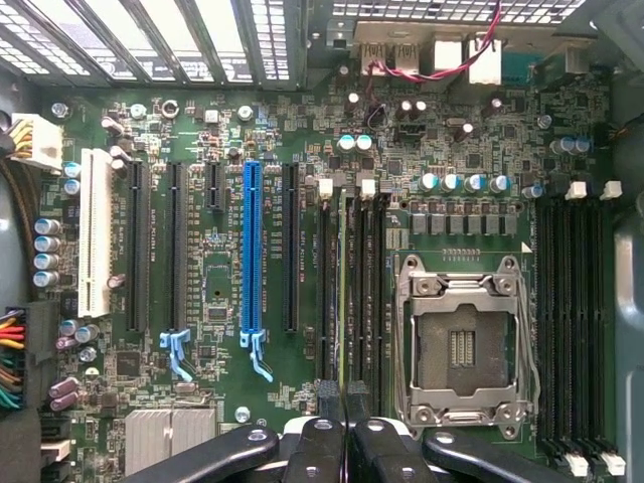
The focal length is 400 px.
(1) In terms of depth, which comes first from the camera: point (85, 22) or point (44, 223)?
Solution: point (85, 22)
(2) Depth estimate for point (94, 282), please.
Solution: 20.4 cm
(3) Find the depth of the silver processor socket seen at (460, 346).
Solution: 22.3 cm
(4) Work out how far point (544, 85) is from the camera's viewpoint.
Solution: 22.8 cm
(5) what is distance of point (197, 404) to the camera
Solution: 21.6 cm
(6) So how far away from us is point (562, 36) in this picture?
Solution: 20.3 cm
(7) Find the distance between point (173, 104) and the camera.
Solution: 22.0 cm
